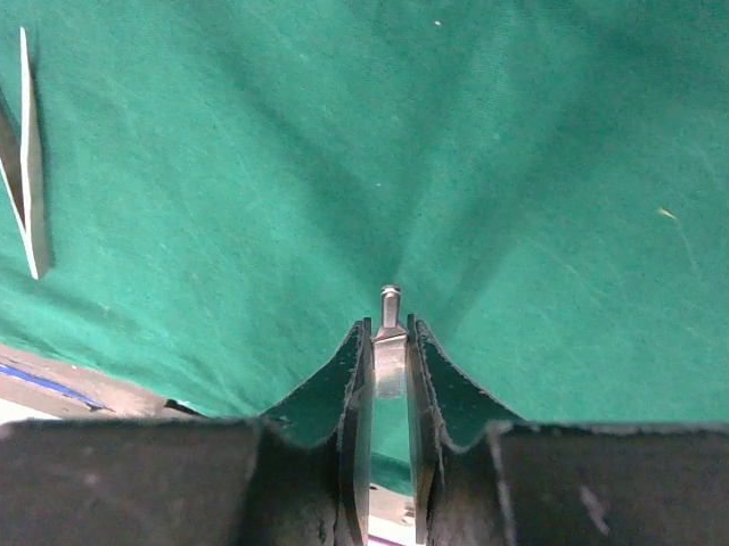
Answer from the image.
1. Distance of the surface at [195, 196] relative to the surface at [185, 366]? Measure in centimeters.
approx 13.6 cm
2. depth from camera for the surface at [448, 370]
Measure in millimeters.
Roughly 100 mm from the viewpoint.
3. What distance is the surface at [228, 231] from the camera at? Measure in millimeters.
The surface at [228, 231] sits about 204 mm away.
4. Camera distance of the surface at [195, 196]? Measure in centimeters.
Around 19.4 cm.
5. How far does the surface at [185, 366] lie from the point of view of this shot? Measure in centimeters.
Roughly 29.3 cm.
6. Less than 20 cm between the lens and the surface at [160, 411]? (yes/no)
No
